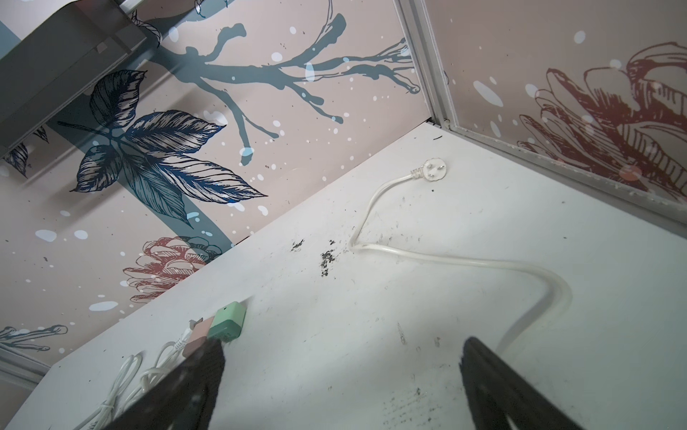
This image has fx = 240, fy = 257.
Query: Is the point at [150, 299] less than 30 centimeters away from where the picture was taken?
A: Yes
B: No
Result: B
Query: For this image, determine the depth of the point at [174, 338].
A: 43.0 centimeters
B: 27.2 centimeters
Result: A
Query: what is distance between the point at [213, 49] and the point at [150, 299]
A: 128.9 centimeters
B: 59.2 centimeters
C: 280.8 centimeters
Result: B
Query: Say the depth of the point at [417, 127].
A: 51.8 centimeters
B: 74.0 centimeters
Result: A
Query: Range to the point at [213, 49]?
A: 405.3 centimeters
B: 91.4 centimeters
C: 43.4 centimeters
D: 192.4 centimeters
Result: C
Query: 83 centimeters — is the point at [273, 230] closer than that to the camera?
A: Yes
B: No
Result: A
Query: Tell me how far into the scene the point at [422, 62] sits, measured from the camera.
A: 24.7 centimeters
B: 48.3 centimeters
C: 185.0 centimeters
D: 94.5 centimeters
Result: B
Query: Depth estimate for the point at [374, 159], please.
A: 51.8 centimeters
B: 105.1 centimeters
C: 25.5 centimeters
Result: A
